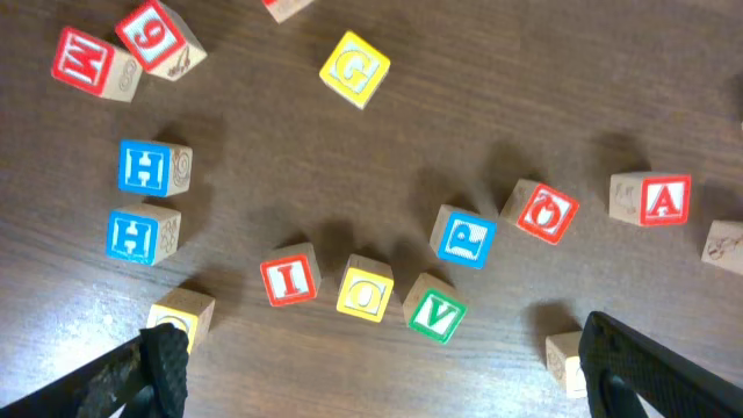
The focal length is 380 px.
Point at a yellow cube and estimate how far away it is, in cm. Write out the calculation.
Position in the image: (367, 285)
Endpoints: (343, 282), (389, 296)
Apparent size = √((389 - 343)² + (296 - 282)²) = 48 px
True size ≈ 3.1 cm
Distance from the camera = focal length · true size / apparent size = 380 · 3.1 / 48 = 24.5 cm
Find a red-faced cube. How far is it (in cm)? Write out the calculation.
Position in the image: (540, 209)
Endpoints: (511, 195), (569, 225)
Apparent size = √((569 - 511)² + (225 - 195)²) = 65 px
True size ≈ 3.9 cm
Distance from the camera = focal length · true size / apparent size = 380 · 3.9 / 65 = 22.8 cm
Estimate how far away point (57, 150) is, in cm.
25.1
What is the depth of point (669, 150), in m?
0.256
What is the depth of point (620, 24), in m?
0.242
